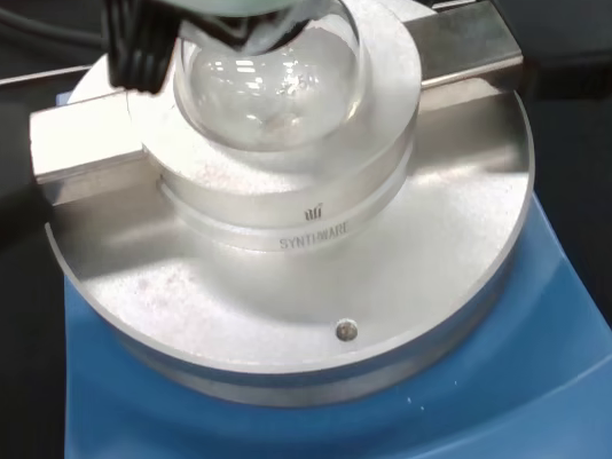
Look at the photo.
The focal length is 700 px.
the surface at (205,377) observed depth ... 18.4 cm.
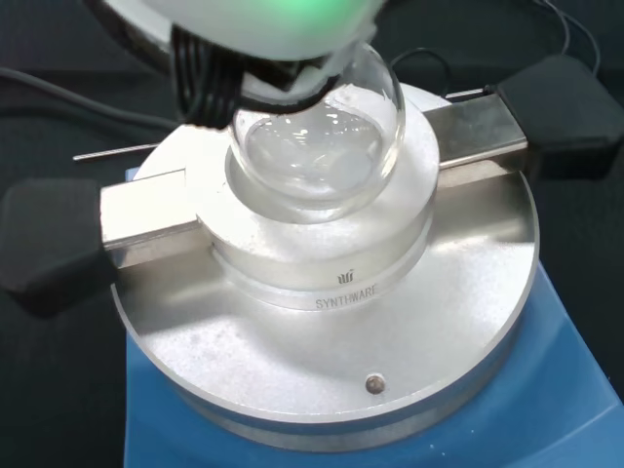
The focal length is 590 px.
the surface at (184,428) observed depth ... 20.3 cm.
